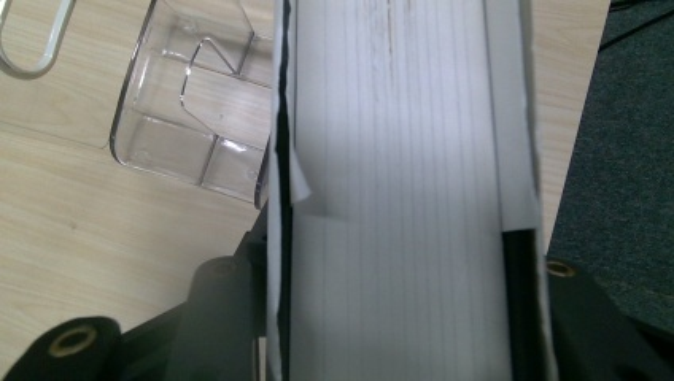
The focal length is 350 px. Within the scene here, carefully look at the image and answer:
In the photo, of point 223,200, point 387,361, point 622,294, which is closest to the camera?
point 387,361

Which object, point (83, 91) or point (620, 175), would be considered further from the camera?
point (620, 175)

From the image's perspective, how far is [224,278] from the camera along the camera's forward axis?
0.072 meters

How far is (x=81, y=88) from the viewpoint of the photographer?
30.7 cm

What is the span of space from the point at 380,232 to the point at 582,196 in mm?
1042

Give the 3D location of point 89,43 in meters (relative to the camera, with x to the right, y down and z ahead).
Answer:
(-0.223, -0.132, 0.309)

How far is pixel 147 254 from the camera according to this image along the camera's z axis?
0.296 m

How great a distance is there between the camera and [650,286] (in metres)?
0.868

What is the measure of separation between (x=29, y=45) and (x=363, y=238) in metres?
0.399

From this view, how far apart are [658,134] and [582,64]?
2.863ft

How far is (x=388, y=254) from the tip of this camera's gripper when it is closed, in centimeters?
4.6

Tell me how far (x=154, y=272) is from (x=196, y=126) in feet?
0.429

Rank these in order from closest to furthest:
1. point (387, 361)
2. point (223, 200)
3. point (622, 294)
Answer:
1. point (387, 361)
2. point (223, 200)
3. point (622, 294)

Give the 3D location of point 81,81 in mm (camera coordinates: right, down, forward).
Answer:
(-229, -97, 308)

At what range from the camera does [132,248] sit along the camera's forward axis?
0.297 metres

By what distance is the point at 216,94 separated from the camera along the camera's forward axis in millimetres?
301

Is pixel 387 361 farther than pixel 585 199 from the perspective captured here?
No

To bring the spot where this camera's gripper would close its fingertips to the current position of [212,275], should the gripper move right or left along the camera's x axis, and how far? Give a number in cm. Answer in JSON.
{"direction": "left", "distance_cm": 3.5}

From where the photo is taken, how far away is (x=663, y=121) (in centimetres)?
89.4

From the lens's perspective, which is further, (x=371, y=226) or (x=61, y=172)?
(x=61, y=172)

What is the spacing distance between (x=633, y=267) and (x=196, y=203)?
1.068m

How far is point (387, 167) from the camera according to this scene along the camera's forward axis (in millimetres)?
69

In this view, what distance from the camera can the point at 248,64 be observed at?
301 mm

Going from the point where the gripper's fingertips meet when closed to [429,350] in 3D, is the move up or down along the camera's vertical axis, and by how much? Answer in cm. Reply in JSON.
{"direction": "down", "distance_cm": 2.4}

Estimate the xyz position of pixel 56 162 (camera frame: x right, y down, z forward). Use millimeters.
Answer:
(-249, -24, 305)

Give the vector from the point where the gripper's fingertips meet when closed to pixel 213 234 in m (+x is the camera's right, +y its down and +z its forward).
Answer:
(-0.113, 0.031, 0.182)

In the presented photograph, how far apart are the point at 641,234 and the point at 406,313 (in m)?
1.123
